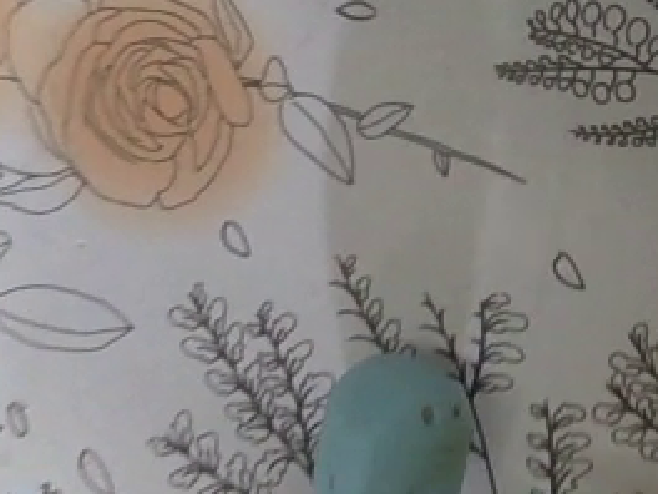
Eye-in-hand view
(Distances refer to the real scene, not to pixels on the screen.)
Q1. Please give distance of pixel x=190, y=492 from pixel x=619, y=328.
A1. 2.2 inches.

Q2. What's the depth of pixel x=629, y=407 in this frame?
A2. 4.1 inches.

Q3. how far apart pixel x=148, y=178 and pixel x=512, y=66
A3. 1.8 inches.

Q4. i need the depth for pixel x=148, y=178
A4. 4.6 inches.

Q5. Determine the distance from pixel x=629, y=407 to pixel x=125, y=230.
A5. 2.4 inches.

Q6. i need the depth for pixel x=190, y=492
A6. 4.8 inches.

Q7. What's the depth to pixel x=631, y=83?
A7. 3.9 inches.

